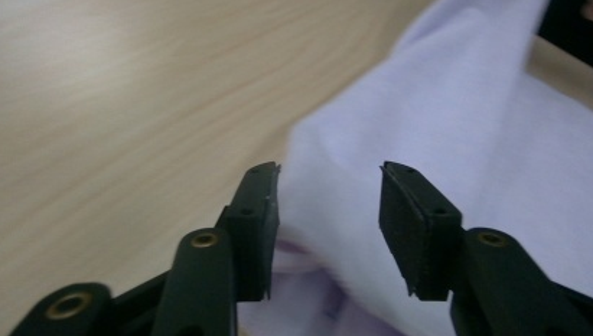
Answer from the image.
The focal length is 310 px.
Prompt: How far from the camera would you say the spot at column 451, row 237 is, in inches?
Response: It's about 2.8 inches away.

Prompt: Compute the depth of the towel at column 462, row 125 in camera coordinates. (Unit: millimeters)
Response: 236 millimeters, roughly.

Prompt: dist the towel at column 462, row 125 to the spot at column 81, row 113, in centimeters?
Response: They're about 25.7 centimeters apart.

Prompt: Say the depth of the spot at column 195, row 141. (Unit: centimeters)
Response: Estimated at 18.8 centimeters.

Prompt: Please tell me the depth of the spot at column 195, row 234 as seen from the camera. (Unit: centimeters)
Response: I'd say 7.1 centimeters.

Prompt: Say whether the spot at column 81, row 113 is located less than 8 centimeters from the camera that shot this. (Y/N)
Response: N.

